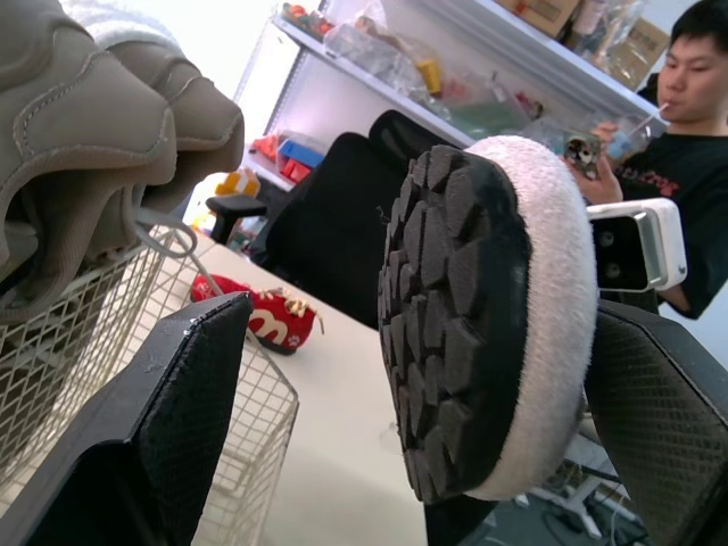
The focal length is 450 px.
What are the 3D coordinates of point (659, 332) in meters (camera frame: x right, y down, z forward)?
(0.049, 0.010, 0.074)

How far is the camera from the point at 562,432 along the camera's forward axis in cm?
7.0

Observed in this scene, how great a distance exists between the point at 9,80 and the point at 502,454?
6.15 inches

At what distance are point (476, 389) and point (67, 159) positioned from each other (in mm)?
133

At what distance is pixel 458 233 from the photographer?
3.01 inches

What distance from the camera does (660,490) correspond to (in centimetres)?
6.8

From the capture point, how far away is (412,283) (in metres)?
0.101

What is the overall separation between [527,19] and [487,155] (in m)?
1.613

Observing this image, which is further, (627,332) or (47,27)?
(47,27)

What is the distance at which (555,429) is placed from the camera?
6.9 centimetres

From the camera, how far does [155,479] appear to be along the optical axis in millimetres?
60

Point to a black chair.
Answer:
(330,215)

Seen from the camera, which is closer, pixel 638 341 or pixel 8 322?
pixel 638 341

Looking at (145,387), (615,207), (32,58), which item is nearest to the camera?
(145,387)

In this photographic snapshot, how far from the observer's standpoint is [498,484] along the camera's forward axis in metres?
0.077

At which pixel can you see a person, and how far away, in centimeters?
[683,104], 103.0 centimeters

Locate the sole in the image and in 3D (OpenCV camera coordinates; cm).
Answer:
[448, 317], at (1.5, 0.8, 8.1)

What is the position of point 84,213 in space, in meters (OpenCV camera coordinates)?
(-0.111, -0.023, 0.174)

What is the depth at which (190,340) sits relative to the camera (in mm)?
72

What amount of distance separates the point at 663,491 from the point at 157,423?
0.245 ft
